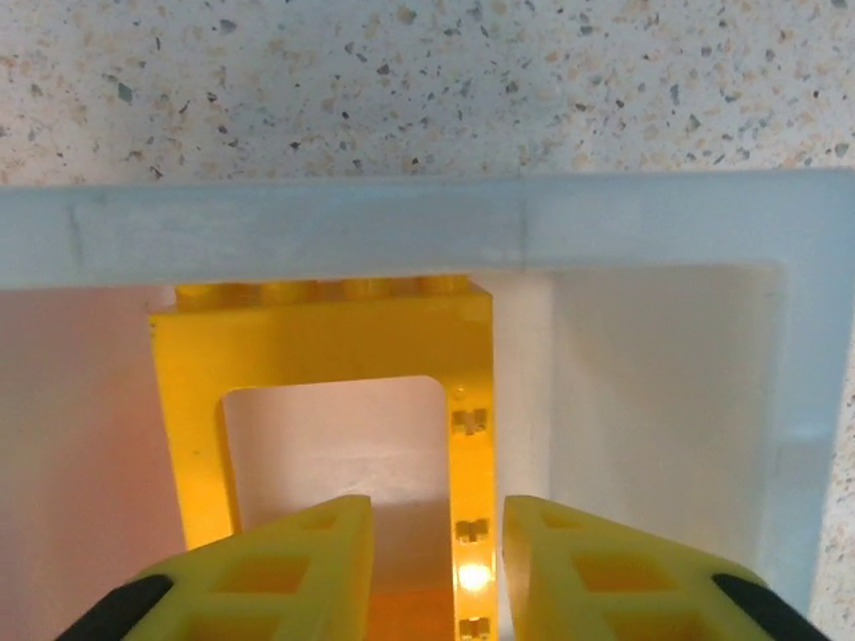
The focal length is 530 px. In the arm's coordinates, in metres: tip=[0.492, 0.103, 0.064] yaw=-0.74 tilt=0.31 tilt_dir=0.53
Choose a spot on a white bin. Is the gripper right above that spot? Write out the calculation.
White bin: pixel (668, 227)
Spot straight below the gripper: (419, 423)
Offset right in the picture: about 0.022 m
Offset up in the picture: about 0.050 m
Picture right, in the arm's axes = (cos(yaw), sin(yaw)) = (cos(-0.74), sin(-0.74)) = (0.738, -0.674)
Picture up, in the arm's axes = (-sin(yaw), cos(yaw)) = (0.674, 0.738)
Move = offset right * picture right + offset up * picture up = 0.022 * (0.738, -0.674) + 0.050 * (0.674, 0.738) = (0.050, 0.022) m
Target = tip + move = (0.492, 0.103) + (0.050, 0.022) = (0.542, 0.125) m
Length of the move = sqrt(0.050^2 + 0.022^2) = 0.055 m
Lined up (within 0.02 m)? 0.055 >= 0.02, so no
